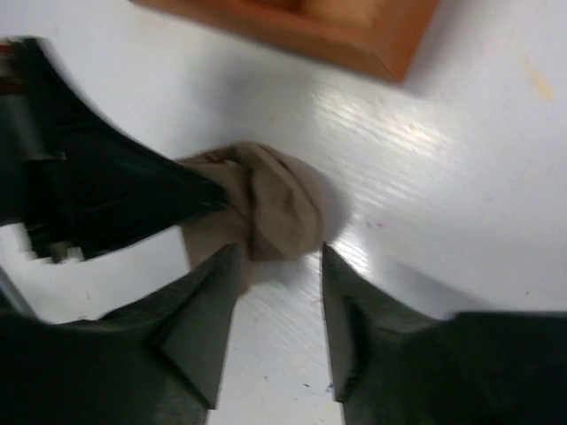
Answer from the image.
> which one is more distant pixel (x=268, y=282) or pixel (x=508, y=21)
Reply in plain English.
That would be pixel (x=268, y=282).
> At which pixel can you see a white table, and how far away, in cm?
(x=461, y=204), 16.5 cm
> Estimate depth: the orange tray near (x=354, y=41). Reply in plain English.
Depth: 14.1 cm.
